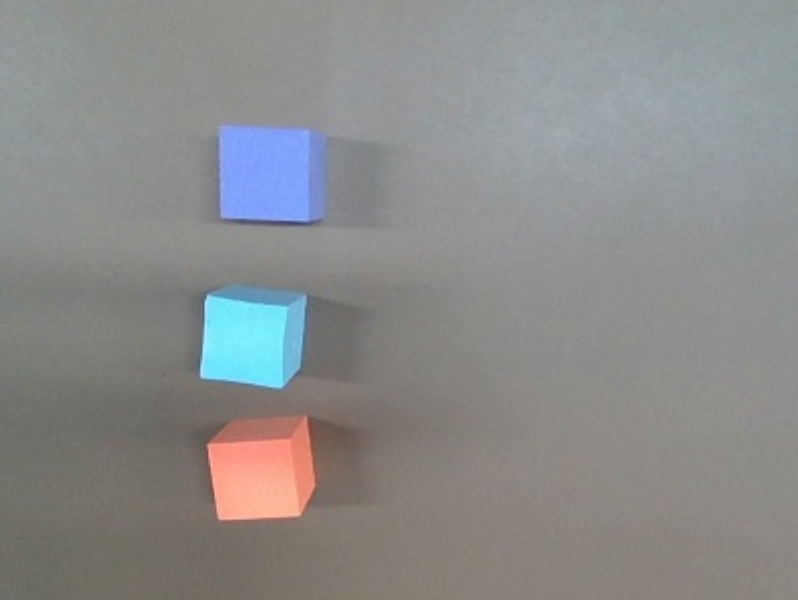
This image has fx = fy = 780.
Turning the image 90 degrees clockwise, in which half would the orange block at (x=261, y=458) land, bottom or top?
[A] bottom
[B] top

B

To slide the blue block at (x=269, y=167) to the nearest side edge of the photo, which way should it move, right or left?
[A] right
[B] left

B

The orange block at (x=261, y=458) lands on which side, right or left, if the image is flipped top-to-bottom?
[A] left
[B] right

A

